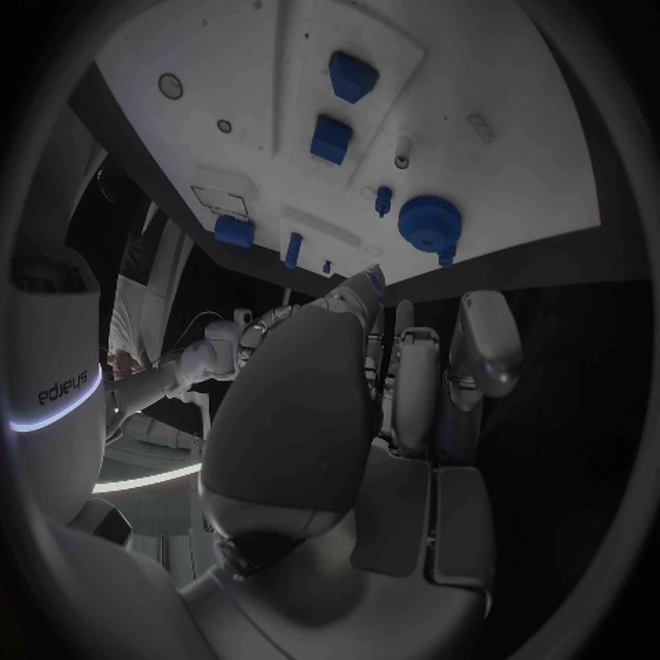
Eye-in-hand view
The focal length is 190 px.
[request] Does the surface at (x=433, y=212) sit beyond the 0.08 metres mark from the camera?
[1] Yes [2] No
[reply] 1
[request] Does the surface at (x=224, y=294) sit beyond the 2 metres mark from the camera?
[1] Yes [2] No
[reply] 2
[request] Does the surface at (x=414, y=167) sit beyond the 0.059 metres mark from the camera?
[1] Yes [2] No
[reply] 1
[request] Does the surface at (x=227, y=292) sit beyond the 2.5 metres mark from the camera?
[1] No [2] Yes
[reply] 1
[request] Does the surface at (x=473, y=256) sit beyond the 0.35 metres mark from the camera?
[1] No [2] Yes
[reply] 1
[request] Does the surface at (x=486, y=215) sit beyond the 0.049 metres mark from the camera?
[1] Yes [2] No
[reply] 1
[request] Say whether the surface at (x=388, y=136) is located less than 0.059 metres from the camera that shot this.
[1] No [2] Yes
[reply] 1
